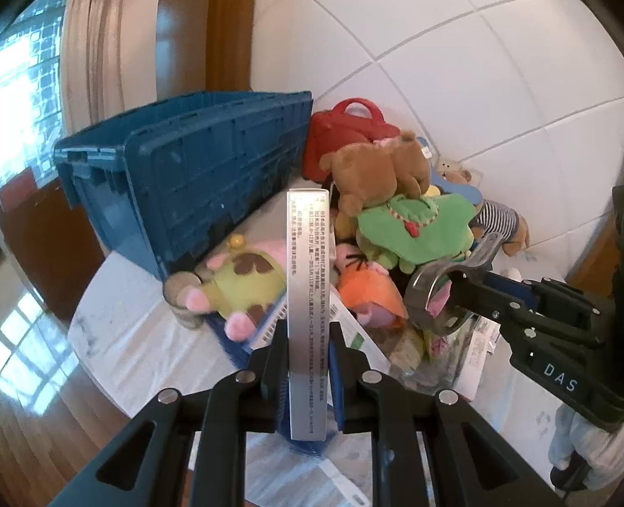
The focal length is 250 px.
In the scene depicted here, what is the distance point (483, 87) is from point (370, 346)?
2.655 ft

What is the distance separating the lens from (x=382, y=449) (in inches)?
1.94

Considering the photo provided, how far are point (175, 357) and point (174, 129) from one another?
0.335m

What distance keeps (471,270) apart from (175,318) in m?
0.435

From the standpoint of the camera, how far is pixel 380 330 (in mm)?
414

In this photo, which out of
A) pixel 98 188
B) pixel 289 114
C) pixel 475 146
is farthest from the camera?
pixel 475 146

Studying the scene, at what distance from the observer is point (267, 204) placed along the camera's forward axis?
0.669 meters

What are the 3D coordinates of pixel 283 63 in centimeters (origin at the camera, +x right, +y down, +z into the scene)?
(-9.5, -67.4, 70.8)

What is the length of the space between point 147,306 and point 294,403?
0.419 m

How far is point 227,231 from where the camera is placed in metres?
0.505

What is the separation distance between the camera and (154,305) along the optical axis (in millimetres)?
399

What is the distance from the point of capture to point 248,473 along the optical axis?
0.724 ft

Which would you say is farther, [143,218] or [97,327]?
[97,327]

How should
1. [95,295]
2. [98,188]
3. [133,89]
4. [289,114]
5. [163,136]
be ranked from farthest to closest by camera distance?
[133,89], [289,114], [95,295], [98,188], [163,136]

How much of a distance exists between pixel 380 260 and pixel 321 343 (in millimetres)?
320

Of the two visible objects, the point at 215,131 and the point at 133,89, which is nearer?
the point at 215,131

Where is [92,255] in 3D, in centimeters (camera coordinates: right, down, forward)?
(-151.6, -0.6, 126.2)

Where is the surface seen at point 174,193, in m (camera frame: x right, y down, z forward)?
(-0.190, -0.086, 0.309)

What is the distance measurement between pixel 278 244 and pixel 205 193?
14.4cm

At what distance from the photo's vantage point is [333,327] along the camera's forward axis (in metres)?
0.114

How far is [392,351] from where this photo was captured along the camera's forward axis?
0.371m

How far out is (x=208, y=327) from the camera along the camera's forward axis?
1.261 feet

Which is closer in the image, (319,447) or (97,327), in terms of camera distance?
(319,447)
